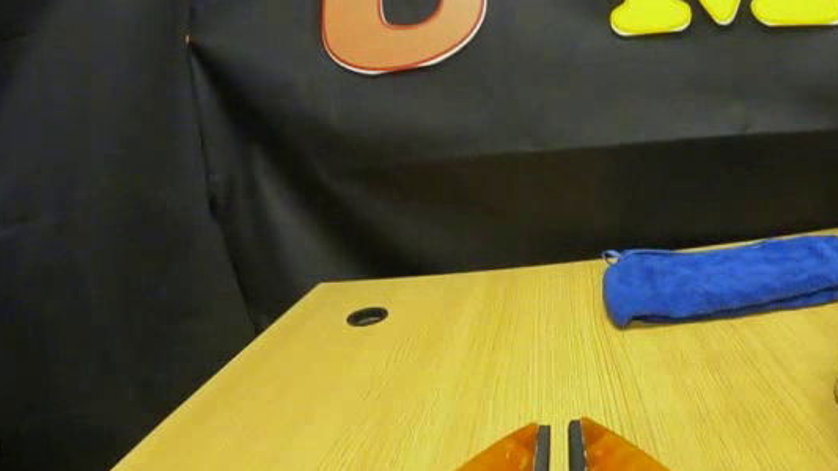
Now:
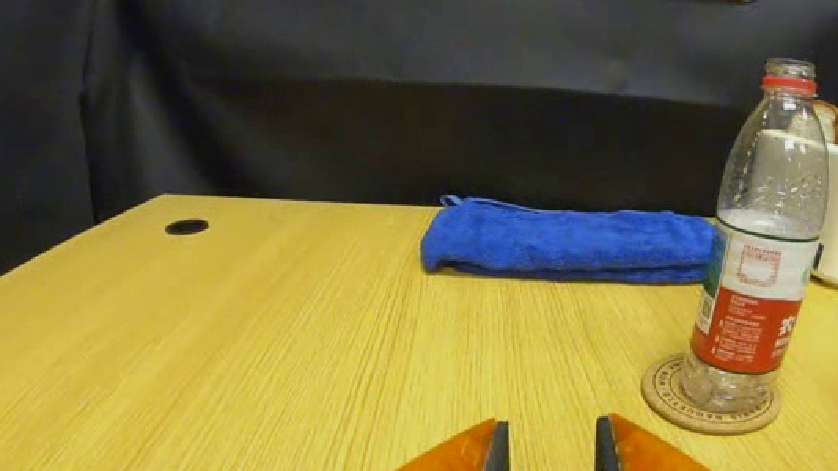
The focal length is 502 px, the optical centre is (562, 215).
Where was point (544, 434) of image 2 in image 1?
[780, 454]
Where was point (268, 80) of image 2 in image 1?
[407, 162]
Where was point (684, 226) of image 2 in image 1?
[825, 248]
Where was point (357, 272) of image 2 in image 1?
[559, 339]
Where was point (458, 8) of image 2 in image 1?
[579, 72]
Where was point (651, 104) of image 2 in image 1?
[775, 138]
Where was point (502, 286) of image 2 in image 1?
[690, 330]
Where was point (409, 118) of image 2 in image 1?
[557, 182]
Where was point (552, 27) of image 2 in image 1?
[672, 78]
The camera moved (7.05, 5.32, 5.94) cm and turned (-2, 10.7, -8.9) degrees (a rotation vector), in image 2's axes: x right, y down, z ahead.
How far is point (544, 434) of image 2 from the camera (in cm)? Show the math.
In image 1: (780, 454)
Lens distortion: too large to triangulate
Depth ≈ 24.2 cm
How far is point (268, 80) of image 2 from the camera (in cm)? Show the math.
In image 1: (407, 162)
Lens distortion: too large to triangulate
Depth ≈ 56.4 cm
